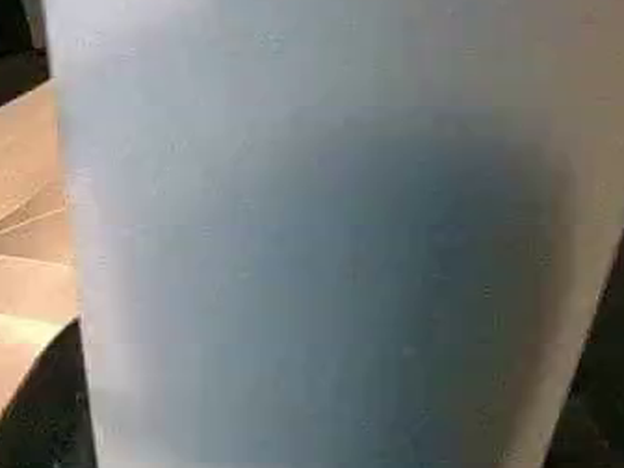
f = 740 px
The picture puts the point at (64, 288) at a depth of 319 mm.
The depth of the point at (41, 175) is 434 mm.
A straight line from the point at (41, 175) to the point at (526, 426) would be 417 mm long.
From the viewpoint of this photo, the point at (262, 301) is 50 mm away.
Of the point at (370, 231) and the point at (10, 273), nearest the camera position is the point at (370, 231).
